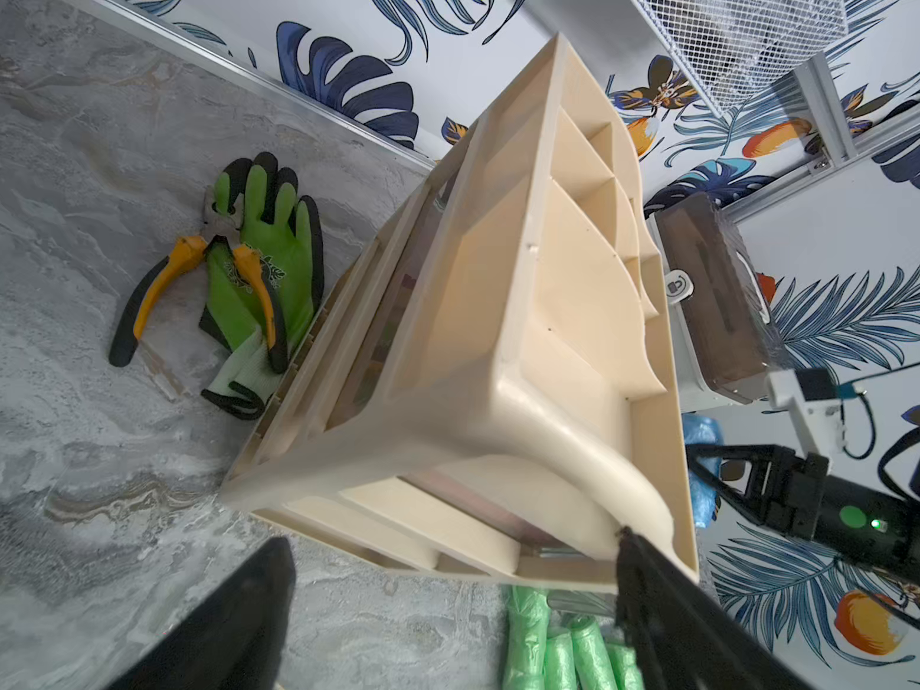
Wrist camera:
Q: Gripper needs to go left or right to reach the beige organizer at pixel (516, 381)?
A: Right, that's it.
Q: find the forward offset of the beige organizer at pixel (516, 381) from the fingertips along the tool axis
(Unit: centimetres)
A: Roughly 1.4 cm ahead of the tips.
